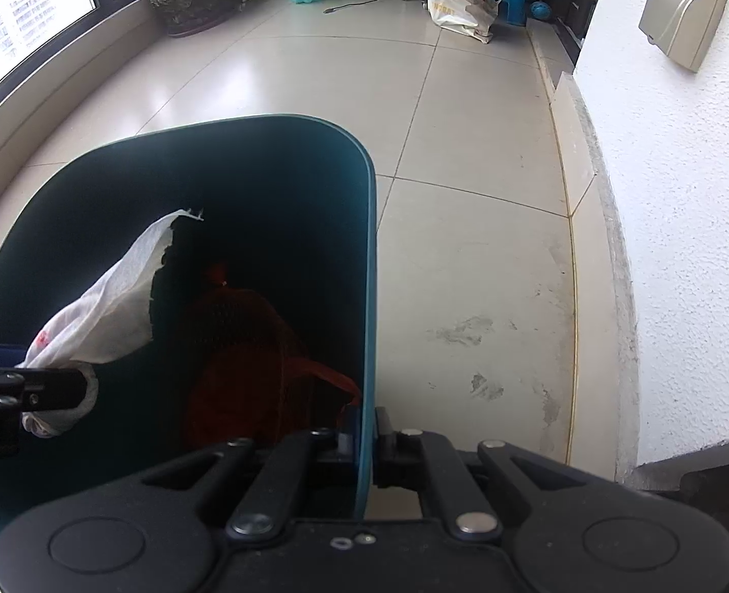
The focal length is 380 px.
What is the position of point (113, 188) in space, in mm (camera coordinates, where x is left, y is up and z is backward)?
(149, 67, -183)

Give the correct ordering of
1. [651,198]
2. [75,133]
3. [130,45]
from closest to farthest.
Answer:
1. [651,198]
2. [75,133]
3. [130,45]

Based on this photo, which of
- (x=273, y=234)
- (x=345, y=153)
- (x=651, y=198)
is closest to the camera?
(x=345, y=153)

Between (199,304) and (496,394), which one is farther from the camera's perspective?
(496,394)

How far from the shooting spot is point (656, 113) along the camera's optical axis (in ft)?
0.98

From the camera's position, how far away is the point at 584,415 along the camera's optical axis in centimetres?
34.1

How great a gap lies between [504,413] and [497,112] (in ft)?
1.95

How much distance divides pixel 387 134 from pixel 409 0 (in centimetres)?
99.1

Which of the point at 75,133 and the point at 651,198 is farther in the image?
the point at 75,133

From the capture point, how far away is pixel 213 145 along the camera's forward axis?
0.573 ft

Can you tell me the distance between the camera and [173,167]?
18.3 centimetres

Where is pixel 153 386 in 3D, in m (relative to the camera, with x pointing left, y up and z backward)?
(0.162, -0.066, -0.253)

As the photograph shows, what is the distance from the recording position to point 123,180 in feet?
0.60

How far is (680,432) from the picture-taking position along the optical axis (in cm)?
20.3

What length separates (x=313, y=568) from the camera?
0.143 feet

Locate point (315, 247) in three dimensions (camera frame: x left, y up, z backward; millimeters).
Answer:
(29, 29, -220)

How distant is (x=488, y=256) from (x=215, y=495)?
469mm

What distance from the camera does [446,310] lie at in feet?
1.44

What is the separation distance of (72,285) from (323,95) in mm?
658

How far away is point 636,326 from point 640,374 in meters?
0.05

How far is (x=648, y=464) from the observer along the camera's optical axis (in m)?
0.23

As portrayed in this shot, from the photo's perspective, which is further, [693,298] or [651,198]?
[651,198]

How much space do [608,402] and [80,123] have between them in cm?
128.1
